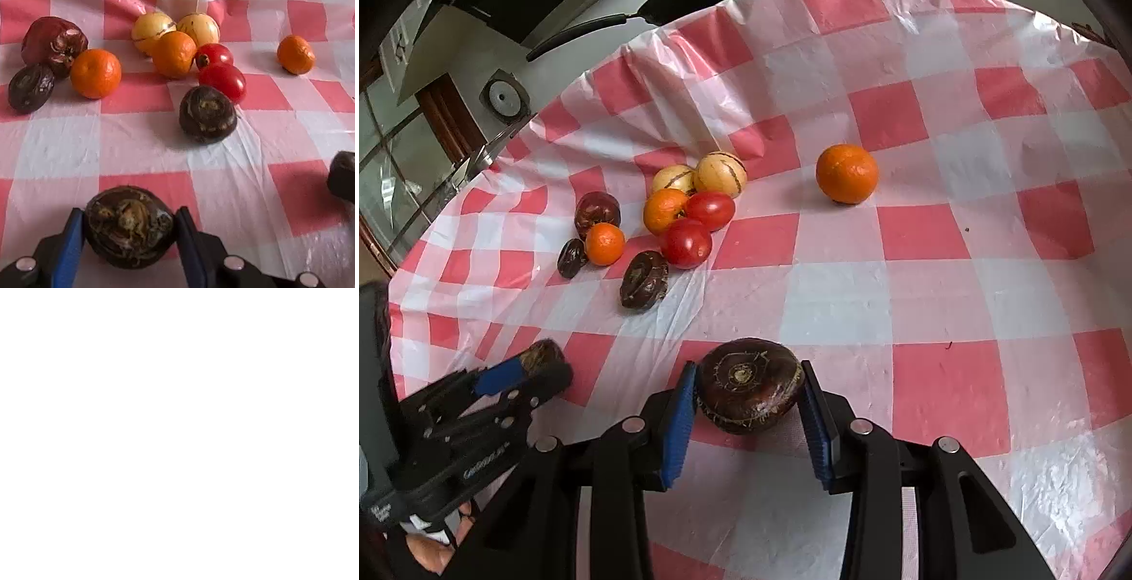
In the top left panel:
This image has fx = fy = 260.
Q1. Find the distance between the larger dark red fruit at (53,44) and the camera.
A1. 17.8 centimeters

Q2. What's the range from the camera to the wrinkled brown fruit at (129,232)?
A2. 10.0 centimeters

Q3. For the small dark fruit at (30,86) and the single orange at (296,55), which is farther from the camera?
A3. The single orange

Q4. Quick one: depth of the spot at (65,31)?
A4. 18.0 centimeters

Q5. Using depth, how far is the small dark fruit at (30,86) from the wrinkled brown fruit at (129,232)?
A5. 13.5 centimeters

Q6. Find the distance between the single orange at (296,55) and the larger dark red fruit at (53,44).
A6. 23.2 centimeters

